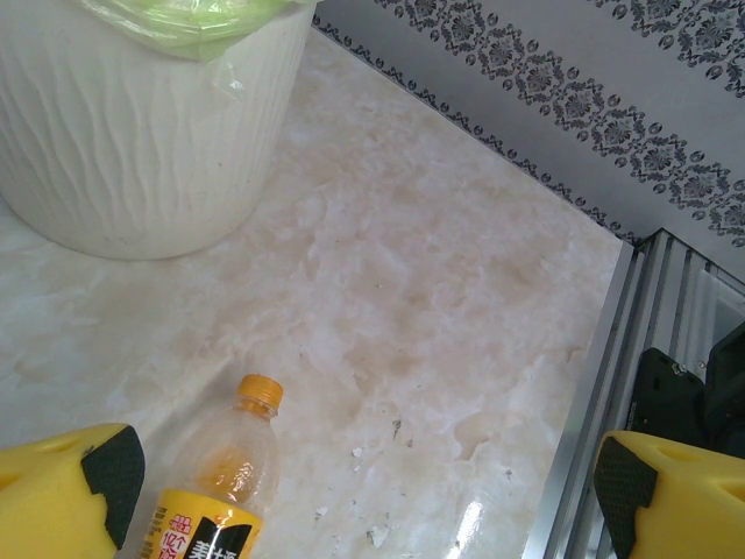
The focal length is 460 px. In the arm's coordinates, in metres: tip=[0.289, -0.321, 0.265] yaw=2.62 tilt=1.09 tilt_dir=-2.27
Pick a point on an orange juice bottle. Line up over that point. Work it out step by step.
Orange juice bottle: pixel (207, 517)
Where the gripper would land: (254, 542)
Gap right in the picture ≈ -0.027 m
Gap up in the picture ≈ 0.010 m
Picture right, in the arm's axes = (cos(yaw), sin(yaw)) = (cos(2.62), sin(2.62)) = (-0.867, 0.498)
Picture up, in the arm's axes = (-sin(yaw), cos(yaw)) = (-0.498, -0.867)
Move = gap right × picture right + gap up × picture up = -0.027 × (-0.867, 0.498) + 0.010 × (-0.498, -0.867) = (0.018, -0.022) m
Target = tip + move = (0.289, -0.321) + (0.018, -0.022) = (0.307, -0.343) m
Length of the move = √(0.018² + (-0.022)²) = 0.028 m
Lined up to begin with (within 0.02 m)? 0.028 ≥ 0.02, so no
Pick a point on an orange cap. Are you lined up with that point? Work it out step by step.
Orange cap: pixel (257, 387)
Where the gripper would land: (254, 542)
Gap right in the picture ≈ -0.009 m
Gap up in the picture ≈ 0.090 m
Picture right, in the arm's axes = (cos(yaw), sin(yaw)) = (cos(2.62), sin(2.62)) = (-0.867, 0.498)
Picture up, in the arm's axes = (-sin(yaw), cos(yaw)) = (-0.498, -0.867)
Move = gap right × picture right + gap up × picture up = -0.009 × (-0.867, 0.498) + 0.090 × (-0.498, -0.867) = (-0.037, -0.083) m
Target = tip + move = (0.289, -0.321) + (-0.037, -0.083) = (0.252, -0.404) m
Length of the move = √((-0.037)² + (-0.083)²) = 0.091 m
Lined up (within 0.02 m)? 0.091 ≥ 0.02, so no
